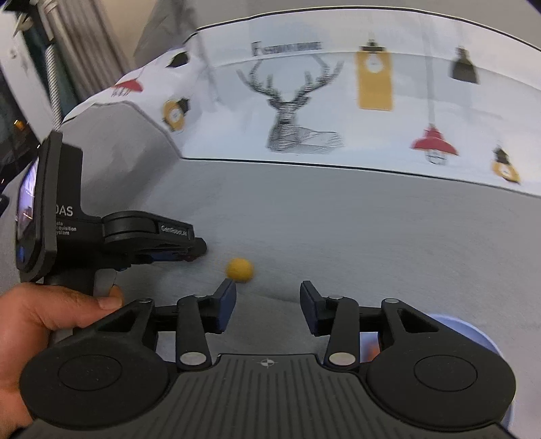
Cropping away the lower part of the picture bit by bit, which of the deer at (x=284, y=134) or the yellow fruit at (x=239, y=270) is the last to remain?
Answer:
the deer
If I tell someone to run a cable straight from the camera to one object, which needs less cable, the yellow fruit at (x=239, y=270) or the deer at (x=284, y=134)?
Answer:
the yellow fruit
